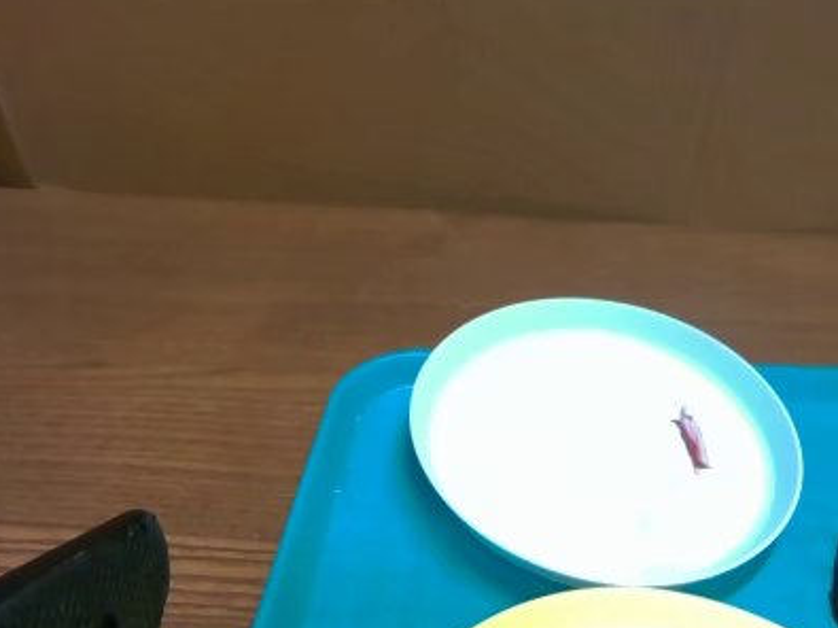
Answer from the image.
Would a gripper entering from the right border of the photo reach the plate at x=605, y=431 sooner than one entering from the left border? Yes
If you stood where the camera is, facing the same way, which way, left or right, would you turn your head to look straight at the plate at x=605, y=431? Right
